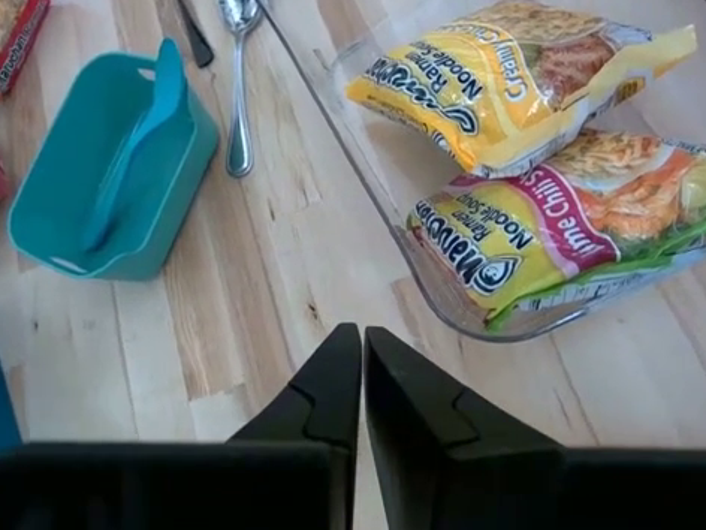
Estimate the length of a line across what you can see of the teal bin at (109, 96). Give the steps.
Actual size ≈ 11.5 cm
Edges: (46, 136), (187, 206)
Size in pixels = sqrt((187 - 46)^2 + (206 - 136)^2) = 157 px
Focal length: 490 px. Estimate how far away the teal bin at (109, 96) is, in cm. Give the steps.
Depth = focal length * actual size / size in pixels = 490 * 11.5 / 157 = 35.9 cm
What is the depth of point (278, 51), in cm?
37.4
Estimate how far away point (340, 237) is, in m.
0.321
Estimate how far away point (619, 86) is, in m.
0.217
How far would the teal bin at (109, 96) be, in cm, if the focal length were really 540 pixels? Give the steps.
Depth = focal length * actual size / size in pixels = 540 * 11.5 / 157 = 39.6 cm
